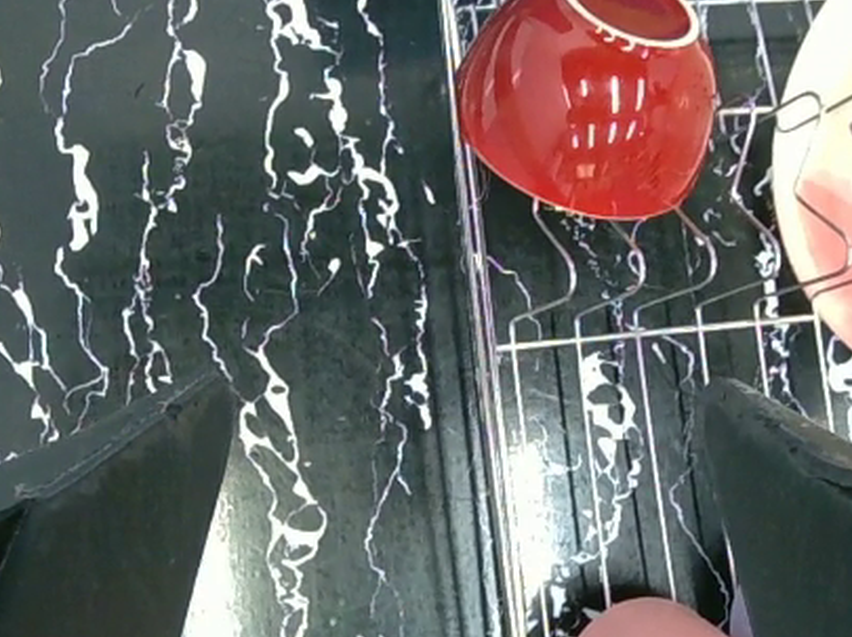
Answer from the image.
If this photo were printed on thin paper and viewed from the printed side, on which side would the rack at (606,322) be: right or left?
Answer: right
Which vertical rule-of-thirds line is the red bowl at (587,80) nearer to: right or left?
Answer: right
